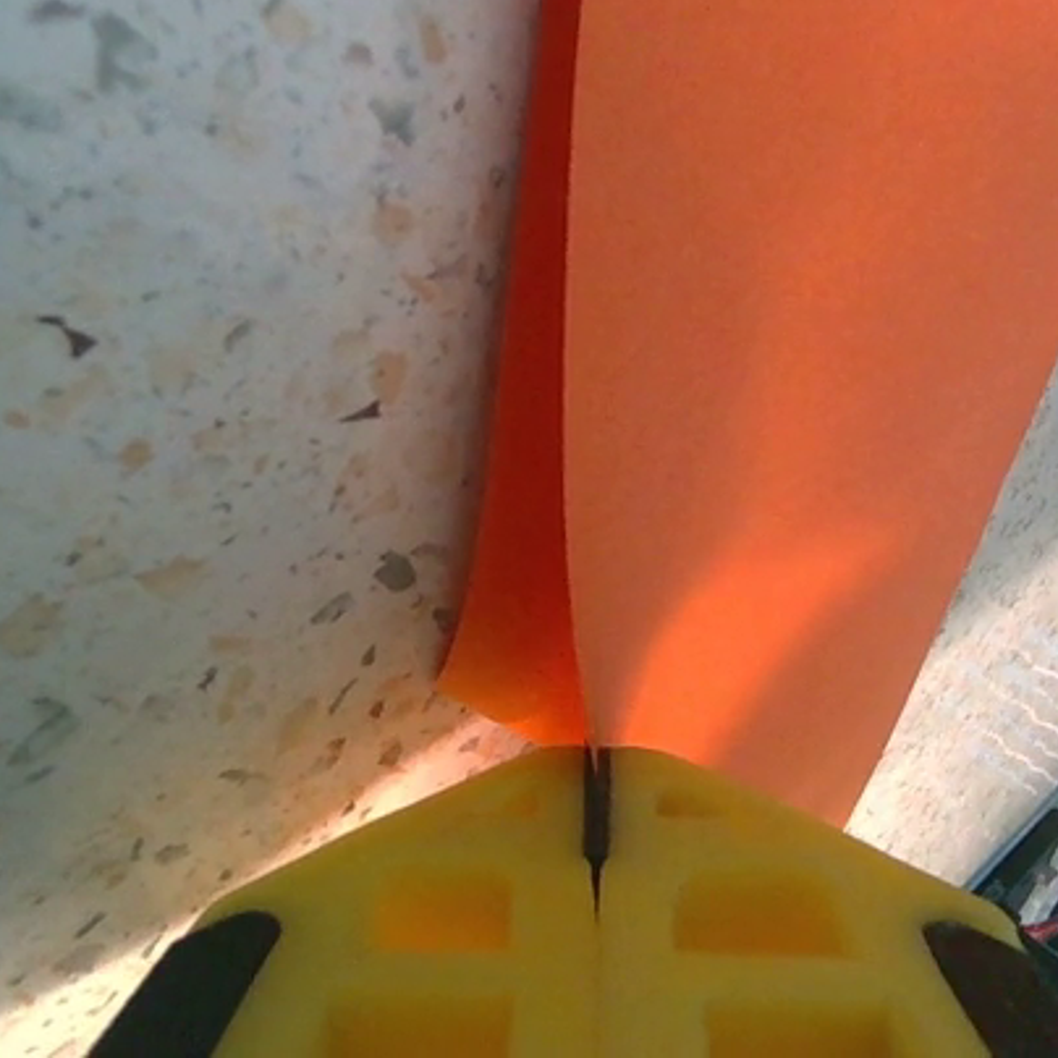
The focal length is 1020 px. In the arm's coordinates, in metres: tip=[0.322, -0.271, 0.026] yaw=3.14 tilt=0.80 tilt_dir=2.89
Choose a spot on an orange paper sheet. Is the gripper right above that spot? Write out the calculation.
Orange paper sheet: at (883, 37)
Where the gripper would land: (517, 729)
Gap right in the picture ≈ 0.047 m
Gap up in the picture ≈ 0.056 m
Picture right, in the arm's axes = (cos(yaw), sin(yaw)) = (cos(3.14), sin(3.14)) = (-1.000, 0.002)
Picture up, in the arm's axes = (-sin(yaw), cos(yaw)) = (-0.002, -1.000)
Move = gap right · picture right + gap up · picture up = 0.047 · (-1.000, 0.002) + 0.056 · (-0.002, -1.000) = (-0.047, -0.056) m
Goal = tip + move = (0.322, -0.271) + (-0.047, -0.056) = (0.275, -0.327) m
Length of the move = √((-0.047)² + (-0.056)²) = 0.073 m
Lined up (within 0.02 m)? 0.073 ≥ 0.02, so no
